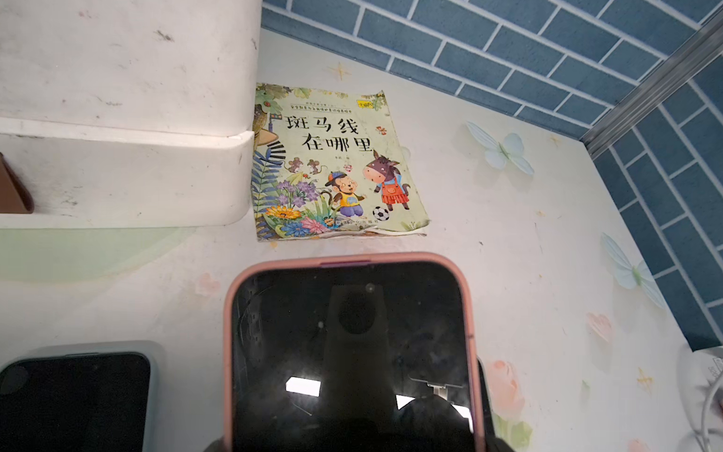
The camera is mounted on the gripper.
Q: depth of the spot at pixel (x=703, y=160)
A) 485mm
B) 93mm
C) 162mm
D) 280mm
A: A
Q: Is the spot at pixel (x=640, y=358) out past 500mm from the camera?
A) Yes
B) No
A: B
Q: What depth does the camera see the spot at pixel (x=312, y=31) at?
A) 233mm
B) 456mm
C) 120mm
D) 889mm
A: B
